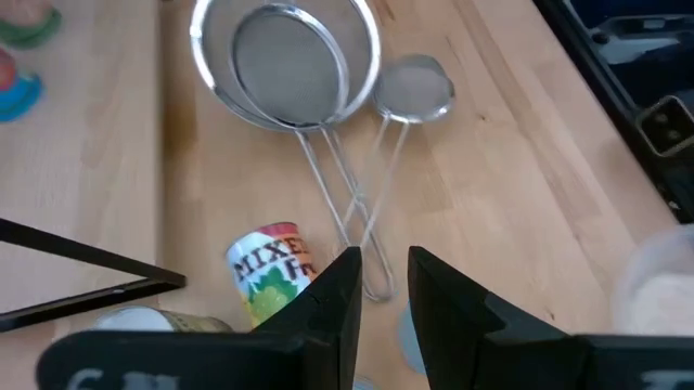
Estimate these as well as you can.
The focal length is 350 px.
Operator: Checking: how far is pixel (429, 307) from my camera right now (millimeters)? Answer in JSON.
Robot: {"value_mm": 83}
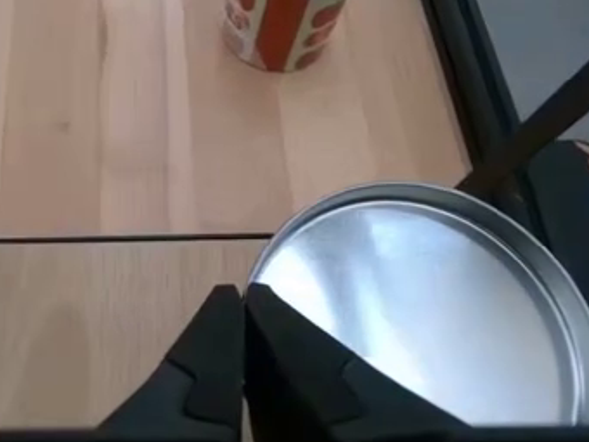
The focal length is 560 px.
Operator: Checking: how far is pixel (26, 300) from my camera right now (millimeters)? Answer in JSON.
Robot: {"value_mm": 186}
